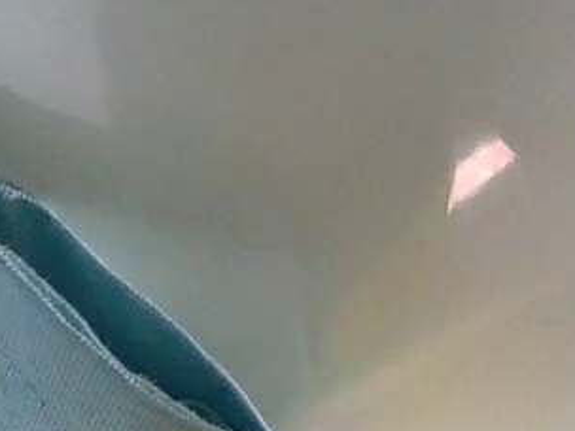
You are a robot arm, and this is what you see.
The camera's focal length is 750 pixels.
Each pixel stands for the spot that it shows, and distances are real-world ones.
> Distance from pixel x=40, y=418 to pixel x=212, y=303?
roughly 0.031 meters
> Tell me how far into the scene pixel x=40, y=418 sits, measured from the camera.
roughly 0.099 meters
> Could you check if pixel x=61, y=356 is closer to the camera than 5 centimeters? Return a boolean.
false
